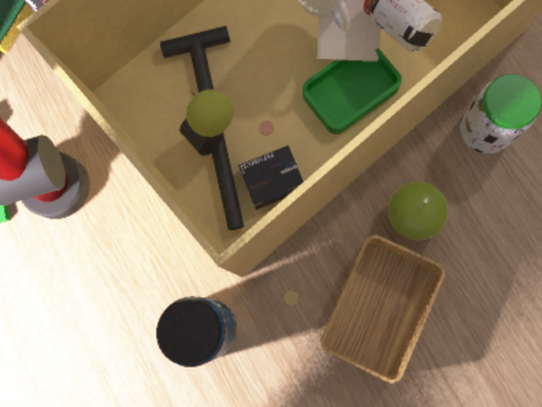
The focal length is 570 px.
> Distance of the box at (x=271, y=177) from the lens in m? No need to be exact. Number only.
0.85
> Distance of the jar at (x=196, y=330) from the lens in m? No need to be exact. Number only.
0.71
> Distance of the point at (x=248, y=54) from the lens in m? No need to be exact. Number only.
0.92
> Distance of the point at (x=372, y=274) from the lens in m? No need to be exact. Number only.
0.84
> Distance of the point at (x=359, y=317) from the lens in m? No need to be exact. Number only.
0.83
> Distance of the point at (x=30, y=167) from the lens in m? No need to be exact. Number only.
0.75
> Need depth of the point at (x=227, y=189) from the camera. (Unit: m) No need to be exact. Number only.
0.85
